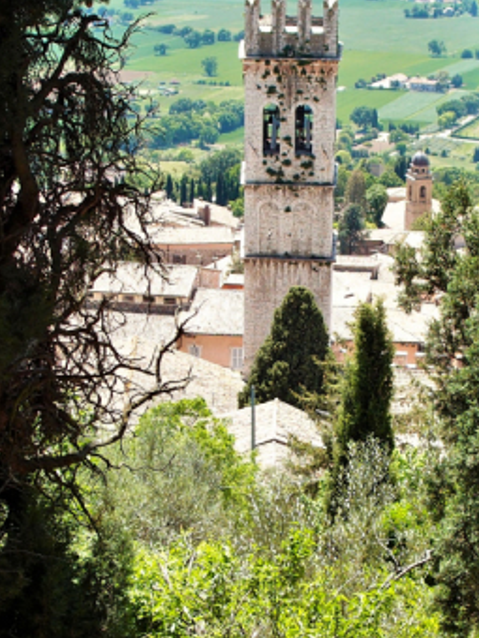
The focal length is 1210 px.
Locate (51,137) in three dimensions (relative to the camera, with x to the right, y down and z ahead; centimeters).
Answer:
(-92, -89, 601)

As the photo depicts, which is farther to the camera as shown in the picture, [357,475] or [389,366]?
[389,366]

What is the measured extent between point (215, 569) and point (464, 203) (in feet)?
13.0

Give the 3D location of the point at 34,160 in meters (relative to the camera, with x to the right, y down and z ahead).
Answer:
(-0.99, -0.77, 5.93)

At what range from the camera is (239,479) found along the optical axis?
691 inches

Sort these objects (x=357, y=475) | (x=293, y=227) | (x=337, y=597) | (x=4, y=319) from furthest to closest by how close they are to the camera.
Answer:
(x=293, y=227) → (x=357, y=475) → (x=337, y=597) → (x=4, y=319)

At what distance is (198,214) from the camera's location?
75755mm

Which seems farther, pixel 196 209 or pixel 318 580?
pixel 196 209

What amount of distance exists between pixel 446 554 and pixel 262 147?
24502mm

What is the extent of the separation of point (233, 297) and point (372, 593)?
34.1 meters

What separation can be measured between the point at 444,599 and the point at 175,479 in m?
7.24

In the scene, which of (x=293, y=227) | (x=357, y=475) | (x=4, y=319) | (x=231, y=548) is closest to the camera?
(x=4, y=319)

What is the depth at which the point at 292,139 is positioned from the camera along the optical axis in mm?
31584

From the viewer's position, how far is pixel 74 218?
5817 millimetres

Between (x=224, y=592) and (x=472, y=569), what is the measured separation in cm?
180

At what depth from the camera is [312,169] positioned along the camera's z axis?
3180 centimetres

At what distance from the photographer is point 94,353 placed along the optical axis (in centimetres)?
597

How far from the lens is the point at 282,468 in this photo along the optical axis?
2029 centimetres

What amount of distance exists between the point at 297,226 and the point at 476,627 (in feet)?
80.1

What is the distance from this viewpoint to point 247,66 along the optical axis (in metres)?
31.6

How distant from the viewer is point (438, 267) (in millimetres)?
10578

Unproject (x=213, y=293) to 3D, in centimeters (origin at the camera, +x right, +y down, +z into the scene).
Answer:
(-91, -88, 4211)
